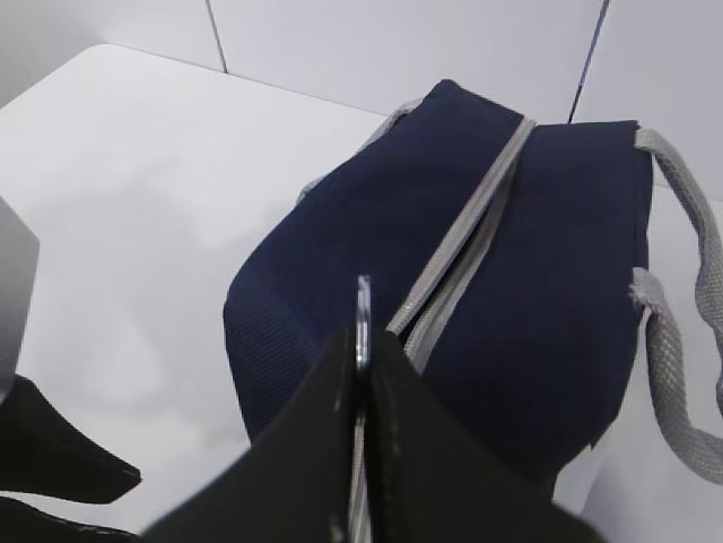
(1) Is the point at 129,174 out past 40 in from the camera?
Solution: nope
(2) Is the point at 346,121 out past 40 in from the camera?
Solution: nope
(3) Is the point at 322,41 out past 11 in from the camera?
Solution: yep
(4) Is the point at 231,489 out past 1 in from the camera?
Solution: yep
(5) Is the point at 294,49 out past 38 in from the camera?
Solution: nope
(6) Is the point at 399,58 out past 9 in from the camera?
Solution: yep
